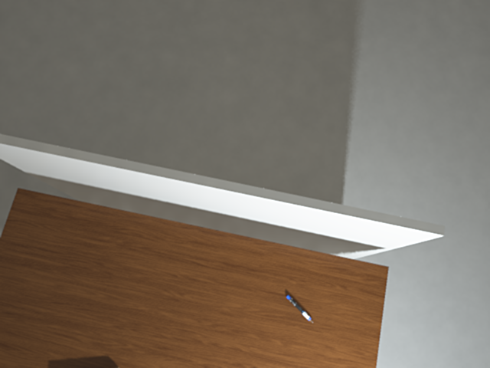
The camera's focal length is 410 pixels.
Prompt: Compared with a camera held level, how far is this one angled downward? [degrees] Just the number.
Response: 76

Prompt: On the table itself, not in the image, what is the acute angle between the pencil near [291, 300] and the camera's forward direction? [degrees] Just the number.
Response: 46

